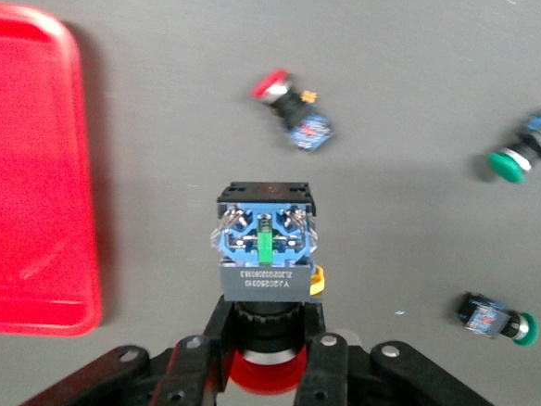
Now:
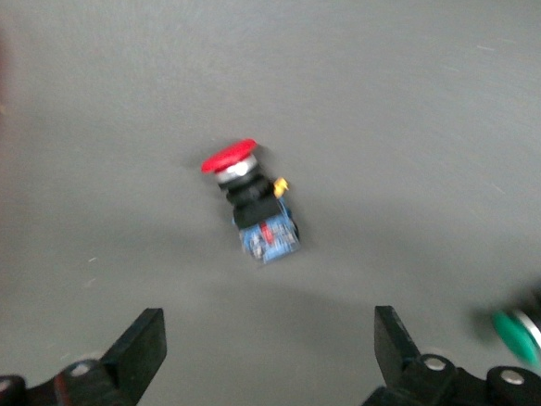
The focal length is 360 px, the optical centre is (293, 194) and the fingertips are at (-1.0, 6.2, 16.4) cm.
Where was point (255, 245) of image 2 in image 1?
[301, 140]
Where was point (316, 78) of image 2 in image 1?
[316, 14]
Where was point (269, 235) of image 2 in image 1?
[309, 131]
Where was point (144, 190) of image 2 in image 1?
[216, 124]
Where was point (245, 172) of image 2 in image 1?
[284, 93]
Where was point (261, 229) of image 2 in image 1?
[303, 128]
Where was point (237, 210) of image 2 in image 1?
[283, 119]
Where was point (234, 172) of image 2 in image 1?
[277, 92]
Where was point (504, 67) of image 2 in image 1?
out of view
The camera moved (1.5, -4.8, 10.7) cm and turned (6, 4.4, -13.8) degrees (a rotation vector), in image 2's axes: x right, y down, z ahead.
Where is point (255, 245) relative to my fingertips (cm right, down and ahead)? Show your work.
Match in image 1: (301, 140)
Lens distortion: small
Corrected for the turn = (301, 140) rotated by (-6, -4.4, 13.8) degrees = (282, 178)
Parallax in y = 178 − 245 = -67 px
Pixels from centre = 178 − 194 = -16 px
Depth = (focal length × move down − pixels from centre × move ahead) / parallax = (360 × (-4.8) − (-16) × 10.7) / (-67) = (-1728 − (-171.2)) / (-67) = -1556.8 / (-67) = 23.2 cm
Right of the camera = (x − centre x) × depth / focal length = (255 − 293) × 23.2 / 360 = -2.4 cm
Down from the camera = (y − centre y) × depth / focal length = (245 − 194) × 23.2 / 360 = 3.3 cm
From the fingertips = (right, down, depth) − fingertips = (-2.4, 3.3, 23.2) − (-1.0, 6.2, 16.4) = (-1.4, -2.9, 6.8) cm
Between the fingers? no
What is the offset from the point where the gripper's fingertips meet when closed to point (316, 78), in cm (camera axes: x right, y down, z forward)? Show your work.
Match in image 1: (316, 14)
Lens distortion: small, but the shift is too small to rely on once the turn is undone
Depth by eye ≈ 24.1 cm
Right of the camera = (x − centre x) × depth / focal length = (316 − 293) × 24.1 / 360 = 1.5 cm
Down from the camera = (y − centre y) × depth / focal length = (78 − 194) × 24.1 / 360 = -7.8 cm
From the fingertips = (right, down, depth) − fingertips = (1.5, -7.8, 24.1) − (-1.0, 6.2, 16.4) = (2.5, -14.0, 7.7) cm
Between the fingers? no
